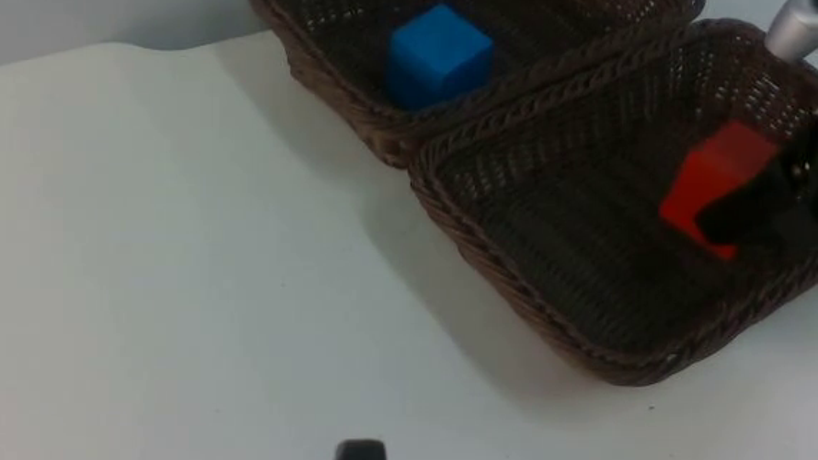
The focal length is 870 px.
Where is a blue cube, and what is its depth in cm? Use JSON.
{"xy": [441, 57], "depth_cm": 57.0}
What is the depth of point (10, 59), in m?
0.641
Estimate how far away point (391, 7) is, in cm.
68.2
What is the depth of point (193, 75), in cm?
65.1
